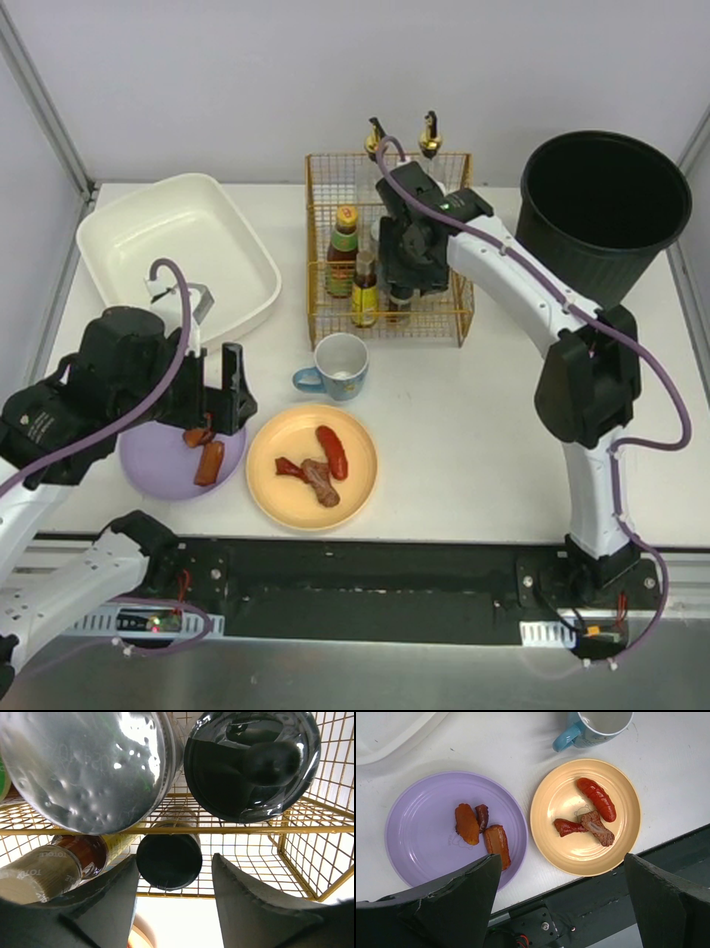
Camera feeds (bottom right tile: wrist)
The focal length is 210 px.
(1) Identify whether the red sausage at (595, 799) is left or right of the gripper in the image.
Solution: right
(2) Is the red sausage at (595, 799) still farther away than 20 inches along the line the tool tip is pointing?
Solution: no
